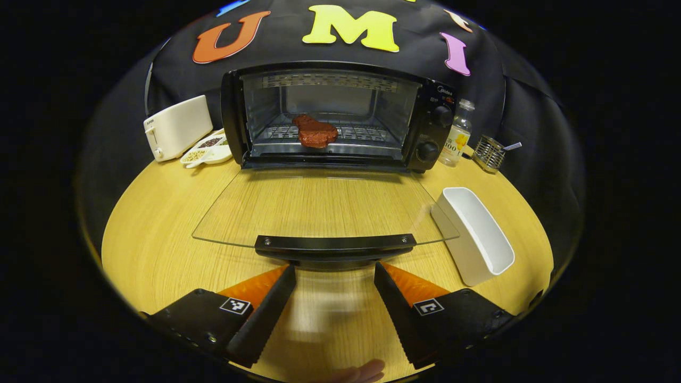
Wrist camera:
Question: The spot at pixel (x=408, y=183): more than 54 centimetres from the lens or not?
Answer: No

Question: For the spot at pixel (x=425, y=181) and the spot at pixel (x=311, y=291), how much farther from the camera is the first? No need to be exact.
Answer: ~14 centimetres

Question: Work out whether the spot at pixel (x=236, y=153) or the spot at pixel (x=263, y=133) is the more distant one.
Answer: The spot at pixel (x=263, y=133)

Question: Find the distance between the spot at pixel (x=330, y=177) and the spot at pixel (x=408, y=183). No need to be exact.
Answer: ~13 centimetres

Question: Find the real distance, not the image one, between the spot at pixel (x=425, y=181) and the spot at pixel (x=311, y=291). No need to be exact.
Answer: ~26 centimetres

